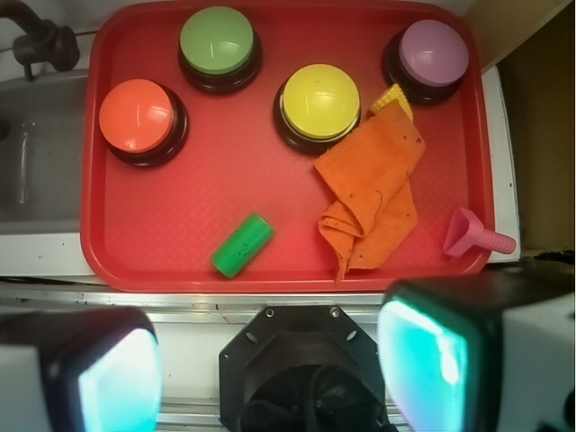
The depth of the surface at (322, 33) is 31.1 centimetres.
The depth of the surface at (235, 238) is 26.9 centimetres.
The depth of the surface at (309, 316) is 27.3 centimetres.
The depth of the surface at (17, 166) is 30.3 centimetres.
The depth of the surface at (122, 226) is 29.3 centimetres.
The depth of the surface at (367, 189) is 27.2 centimetres.
